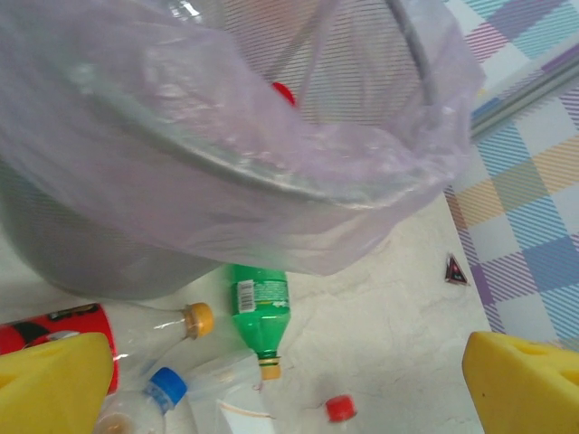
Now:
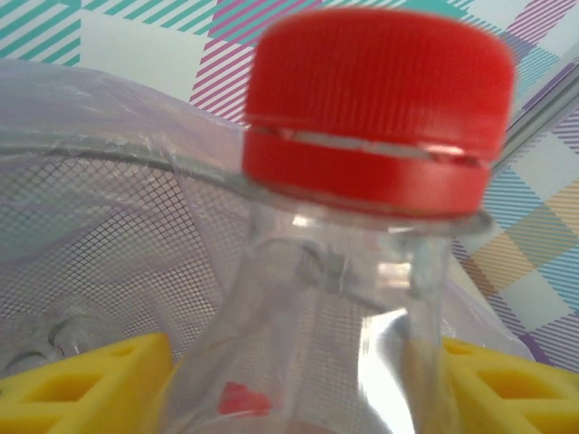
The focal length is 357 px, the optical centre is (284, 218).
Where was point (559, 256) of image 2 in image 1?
[527, 204]
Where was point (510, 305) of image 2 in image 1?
[474, 240]
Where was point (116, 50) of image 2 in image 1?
out of view
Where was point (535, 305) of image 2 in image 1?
[493, 242]
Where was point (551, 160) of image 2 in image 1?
[549, 122]
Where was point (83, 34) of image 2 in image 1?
out of view
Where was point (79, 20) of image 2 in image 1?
out of view
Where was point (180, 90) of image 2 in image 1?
out of view
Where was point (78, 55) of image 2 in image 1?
out of view
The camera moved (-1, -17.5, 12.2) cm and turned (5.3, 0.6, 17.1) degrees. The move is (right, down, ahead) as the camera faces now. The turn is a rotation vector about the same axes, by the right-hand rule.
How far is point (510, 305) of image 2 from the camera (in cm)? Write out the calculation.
Match in image 1: (474, 240)
Lens distortion: small
Without the rotation = (474, 240) rotated by (-5.3, -0.6, -17.1) degrees = (473, 216)
Parallax in y = 216 − 305 = -89 px
Pixels from centre = 216 − 218 = -2 px
Depth = (focal length × move down − pixels from centre × move ahead) ÷ parallax = (357 × (-17.5) − (-2) × 12.2) ÷ (-89) = (-6247.5 − (-24.4)) ÷ (-89) = -6223.1 ÷ (-89) = 69.9 cm
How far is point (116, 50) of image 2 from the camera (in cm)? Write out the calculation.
Match in image 1: out of view, so can't triangulate
Depth ≈ 25.7 cm
